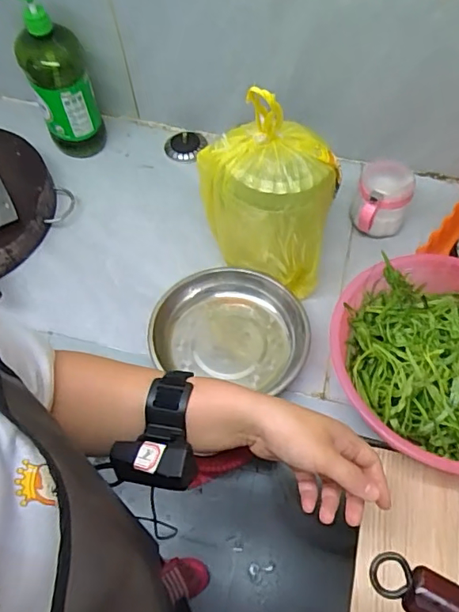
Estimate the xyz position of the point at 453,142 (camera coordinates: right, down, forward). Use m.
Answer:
(0.365, -0.267, 0.809)

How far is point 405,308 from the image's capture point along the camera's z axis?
0.65 meters

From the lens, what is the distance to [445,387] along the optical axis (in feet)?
1.88

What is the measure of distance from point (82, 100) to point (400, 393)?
2.197 ft

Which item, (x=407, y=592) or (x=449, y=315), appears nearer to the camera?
(x=407, y=592)

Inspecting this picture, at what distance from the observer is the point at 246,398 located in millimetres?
438

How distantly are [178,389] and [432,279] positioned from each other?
42.0cm

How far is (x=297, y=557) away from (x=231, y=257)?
951mm

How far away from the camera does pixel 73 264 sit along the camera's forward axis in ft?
2.66

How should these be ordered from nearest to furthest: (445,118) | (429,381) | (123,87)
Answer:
(429,381) < (445,118) < (123,87)

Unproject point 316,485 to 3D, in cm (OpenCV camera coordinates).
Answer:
(8.1, 16.6, 47.3)

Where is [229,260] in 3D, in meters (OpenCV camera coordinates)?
(0.001, -0.067, 0.745)

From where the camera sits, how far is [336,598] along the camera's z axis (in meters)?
1.27

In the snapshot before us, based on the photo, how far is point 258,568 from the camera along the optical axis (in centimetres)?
134.9

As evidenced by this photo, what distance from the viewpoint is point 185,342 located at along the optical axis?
0.72 m

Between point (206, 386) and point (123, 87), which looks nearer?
point (206, 386)

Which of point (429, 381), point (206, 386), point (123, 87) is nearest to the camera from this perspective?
point (206, 386)

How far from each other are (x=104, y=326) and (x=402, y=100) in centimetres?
57.5

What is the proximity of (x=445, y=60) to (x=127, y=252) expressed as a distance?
0.56m

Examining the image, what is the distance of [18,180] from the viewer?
2.767ft

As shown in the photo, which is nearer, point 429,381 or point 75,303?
point 429,381

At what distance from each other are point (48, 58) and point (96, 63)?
0.10m

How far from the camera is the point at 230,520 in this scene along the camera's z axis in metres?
1.40
